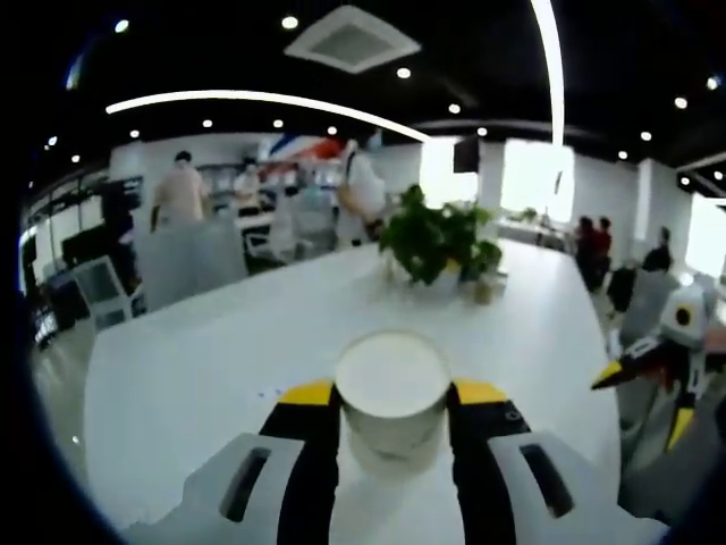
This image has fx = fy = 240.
proximity winner pixel 197,157 vs pixel 568,193	Pixel 197,157
pixel 376,386 camera range	0.10 m
depth of pixel 253,143	3.73 m
measured depth of pixel 328,133	4.94 m
pixel 456,349 camera distance	0.50 m
distance from camera to pixel 403,144	5.08 m
measured distance pixel 328,133 to pixel 197,157	3.12 m
pixel 376,386 ↔ pixel 568,193 distance	5.18 m
